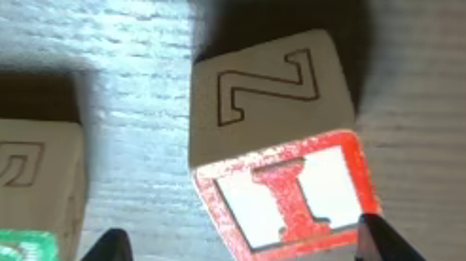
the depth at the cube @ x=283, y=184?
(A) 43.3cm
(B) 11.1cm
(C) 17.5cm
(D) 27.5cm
B

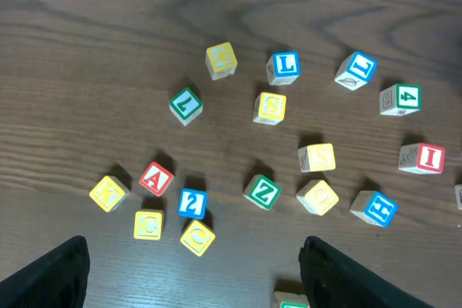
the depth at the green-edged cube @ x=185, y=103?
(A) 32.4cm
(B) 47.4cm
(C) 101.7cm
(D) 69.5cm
A

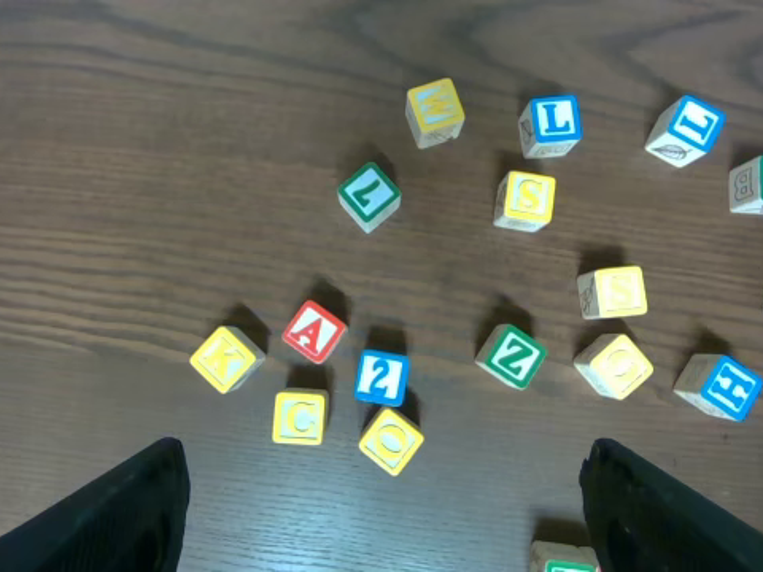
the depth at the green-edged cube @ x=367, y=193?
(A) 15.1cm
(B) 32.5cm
B

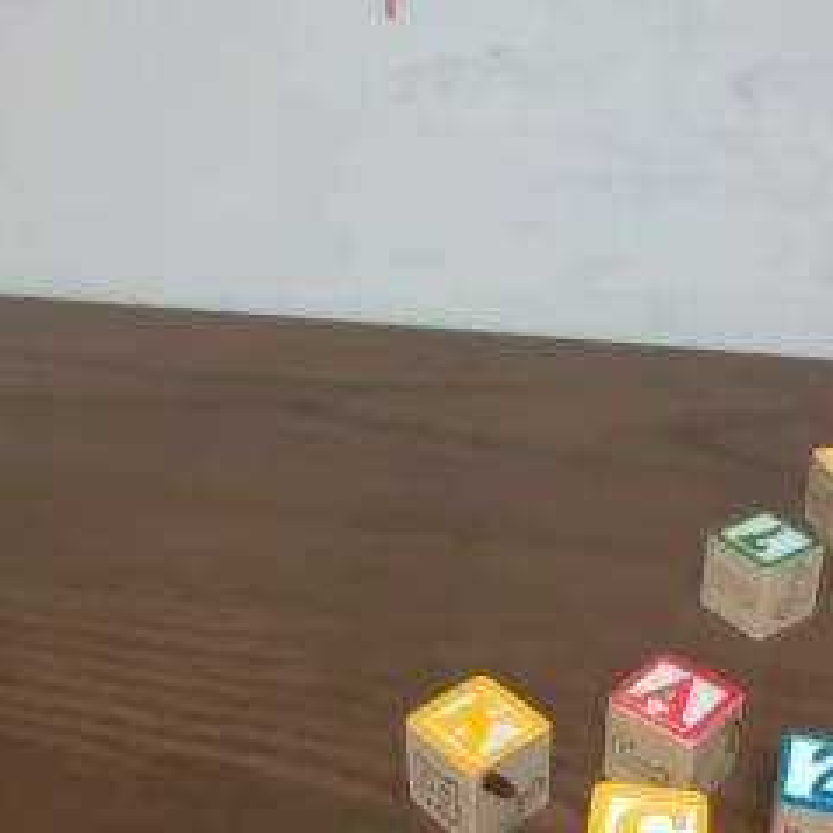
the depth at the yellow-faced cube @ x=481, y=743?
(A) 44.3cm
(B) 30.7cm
B

